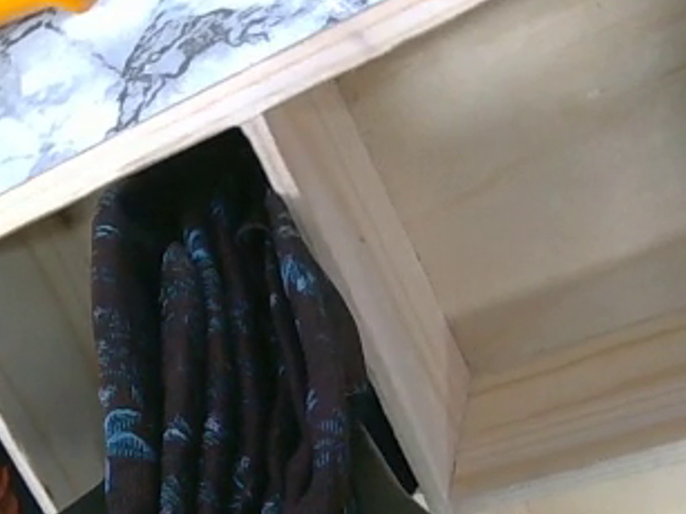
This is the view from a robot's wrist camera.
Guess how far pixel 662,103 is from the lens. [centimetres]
approx. 17.1 cm

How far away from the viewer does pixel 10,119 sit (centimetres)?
approx. 20.4 cm

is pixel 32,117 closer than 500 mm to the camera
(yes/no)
yes

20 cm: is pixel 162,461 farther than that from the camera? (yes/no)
no

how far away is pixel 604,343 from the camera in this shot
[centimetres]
approx. 18.7 cm

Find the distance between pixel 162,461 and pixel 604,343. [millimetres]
approx. 115 mm

